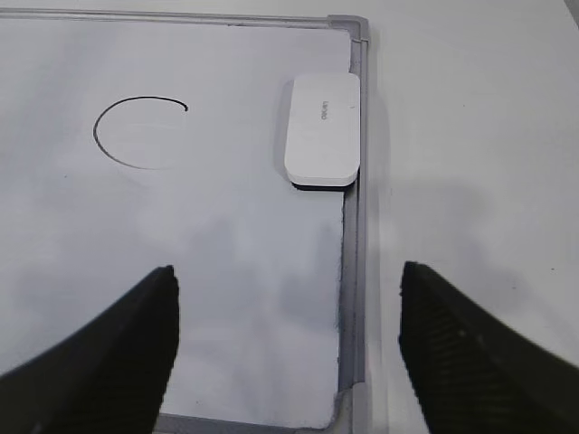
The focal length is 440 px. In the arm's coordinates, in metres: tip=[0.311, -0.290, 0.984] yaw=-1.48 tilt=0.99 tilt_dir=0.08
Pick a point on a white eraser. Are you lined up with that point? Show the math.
White eraser: at (322, 144)
Going straight down, the gripper lands at: (281, 401)
Offset right in the image ≈ 0.036 m
Offset up in the image ≈ 0.202 m
Image right, in the arm's axes = (cos(yaw), sin(yaw)) = (cos(-1.48), sin(-1.48)) = (0.091, -0.996)
Image up, in the arm's axes = (-sin(yaw), cos(yaw)) = (0.996, 0.091)
Move = offset right * image right + offset up * image up = 0.036 * (0.091, -0.996) + 0.202 * (0.996, 0.091) = (0.204, -0.017) m
New position = tip + move = (0.311, -0.290) + (0.204, -0.017) = (0.515, -0.307) m
Length of the move = sqrt(0.204^2 + (-0.017)^2) = 0.205 m
Lined up (within 0.02 m)? 0.205 >= 0.02, so no
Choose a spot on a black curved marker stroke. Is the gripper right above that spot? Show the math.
Black curved marker stroke: at (95, 128)
Going straight down, the gripper lands at: (281, 401)
Offset right in the image ≈ -0.176 m
Offset up in the image ≈ 0.248 m
Image right, in the arm's axes = (cos(yaw), sin(yaw)) = (cos(-1.48), sin(-1.48)) = (0.091, -0.996)
Image up, in the arm's axes = (-sin(yaw), cos(yaw)) = (0.996, 0.091)
Move = offset right * image right + offset up * image up = -0.176 * (0.091, -0.996) + 0.248 * (0.996, 0.091) = (0.231, 0.198) m
New position = tip + move = (0.311, -0.290) + (0.231, 0.198) = (0.542, -0.092) m
Length of the move = sqrt(0.231^2 + 0.198^2) = 0.304 m
Lined up (within 0.02 m)? 0.304 >= 0.02, so no
